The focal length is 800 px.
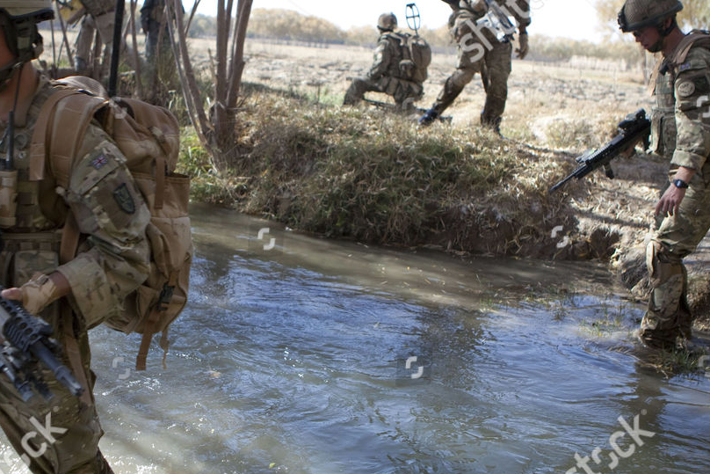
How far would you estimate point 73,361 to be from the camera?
7.28ft

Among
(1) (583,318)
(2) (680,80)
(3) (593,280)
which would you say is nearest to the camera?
(2) (680,80)

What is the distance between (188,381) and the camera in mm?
3960

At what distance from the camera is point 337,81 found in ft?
45.8

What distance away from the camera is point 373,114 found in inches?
337

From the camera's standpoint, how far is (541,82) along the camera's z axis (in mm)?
17262

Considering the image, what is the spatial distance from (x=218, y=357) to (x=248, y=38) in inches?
1012

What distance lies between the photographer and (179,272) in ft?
7.60

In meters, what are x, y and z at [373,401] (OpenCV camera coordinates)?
(0.08, 0.80, 3.92)

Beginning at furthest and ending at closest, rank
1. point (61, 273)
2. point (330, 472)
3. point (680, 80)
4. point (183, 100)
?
1. point (183, 100)
2. point (680, 80)
3. point (330, 472)
4. point (61, 273)

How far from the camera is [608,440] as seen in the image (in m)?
3.73

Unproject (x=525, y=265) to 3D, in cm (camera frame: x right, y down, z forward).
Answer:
(138, 23, 679)

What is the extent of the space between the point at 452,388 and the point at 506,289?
2.01 meters

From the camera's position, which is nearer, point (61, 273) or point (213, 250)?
point (61, 273)

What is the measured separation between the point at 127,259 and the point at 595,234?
5.52m

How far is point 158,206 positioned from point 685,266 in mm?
4361

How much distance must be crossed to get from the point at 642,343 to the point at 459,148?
3005 millimetres

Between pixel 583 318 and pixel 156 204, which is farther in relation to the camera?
pixel 583 318

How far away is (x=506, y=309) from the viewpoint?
18.2 feet

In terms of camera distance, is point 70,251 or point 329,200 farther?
point 329,200

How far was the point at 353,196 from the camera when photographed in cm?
725

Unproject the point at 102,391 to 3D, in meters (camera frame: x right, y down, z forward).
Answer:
(-1.22, 0.75, 3.75)

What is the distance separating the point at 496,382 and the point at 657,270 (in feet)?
4.12
